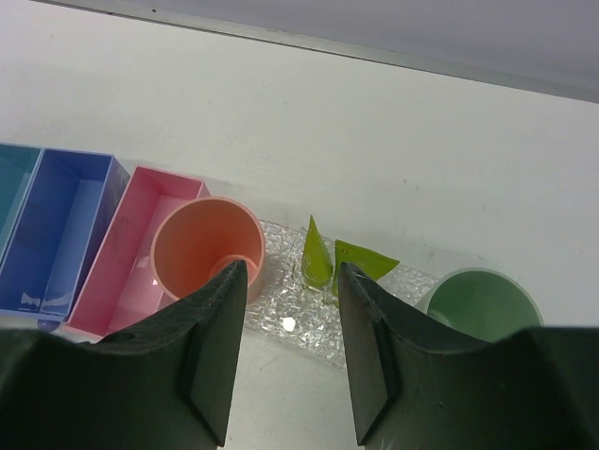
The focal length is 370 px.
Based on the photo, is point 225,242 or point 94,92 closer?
point 225,242

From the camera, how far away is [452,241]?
1.376 ft

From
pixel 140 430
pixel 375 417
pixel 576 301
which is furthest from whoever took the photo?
pixel 576 301

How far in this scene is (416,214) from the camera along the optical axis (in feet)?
1.41

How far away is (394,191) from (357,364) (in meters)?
0.36

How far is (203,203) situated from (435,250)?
0.859 ft

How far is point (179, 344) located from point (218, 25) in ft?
1.85

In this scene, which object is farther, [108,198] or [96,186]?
[96,186]

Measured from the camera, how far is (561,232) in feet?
1.39

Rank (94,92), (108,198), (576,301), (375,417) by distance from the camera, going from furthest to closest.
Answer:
(94,92), (576,301), (108,198), (375,417)

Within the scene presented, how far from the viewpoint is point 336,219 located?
16.86 inches

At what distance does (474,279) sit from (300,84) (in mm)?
331

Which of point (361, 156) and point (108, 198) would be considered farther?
point (361, 156)

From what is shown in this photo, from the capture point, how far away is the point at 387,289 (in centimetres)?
40.3

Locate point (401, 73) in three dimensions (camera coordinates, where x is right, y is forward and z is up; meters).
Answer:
(0.136, 0.494, 0.203)

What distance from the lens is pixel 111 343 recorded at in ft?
0.21

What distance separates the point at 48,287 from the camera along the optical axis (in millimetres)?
400

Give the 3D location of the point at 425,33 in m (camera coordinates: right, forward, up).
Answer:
(0.167, 0.486, 0.253)

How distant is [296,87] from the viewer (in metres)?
0.49

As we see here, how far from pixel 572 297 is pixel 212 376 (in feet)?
1.46

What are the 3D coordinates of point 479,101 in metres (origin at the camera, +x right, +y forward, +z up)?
(0.234, 0.480, 0.160)

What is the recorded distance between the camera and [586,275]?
1.334ft

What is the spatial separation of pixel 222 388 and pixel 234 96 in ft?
1.44
